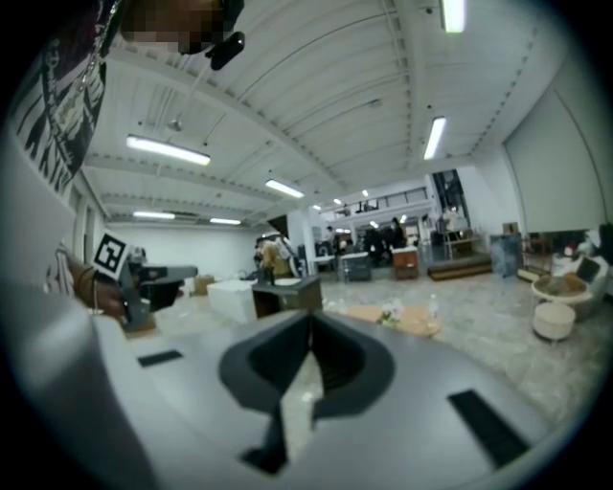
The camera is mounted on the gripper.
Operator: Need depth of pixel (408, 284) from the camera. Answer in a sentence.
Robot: The camera is separated from pixel (408, 284) by 2.80 meters.
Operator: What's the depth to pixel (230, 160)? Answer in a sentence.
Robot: The range from the camera to pixel (230, 160) is 2.24 meters.
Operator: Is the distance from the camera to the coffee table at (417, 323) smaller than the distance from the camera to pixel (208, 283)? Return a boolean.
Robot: true
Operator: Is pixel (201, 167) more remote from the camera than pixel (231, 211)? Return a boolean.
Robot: false
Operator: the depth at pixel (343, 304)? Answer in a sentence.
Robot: Looking through the camera, pixel (343, 304) is about 1.09 meters away.
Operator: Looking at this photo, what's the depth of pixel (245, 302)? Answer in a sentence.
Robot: The depth of pixel (245, 302) is 2.28 meters.
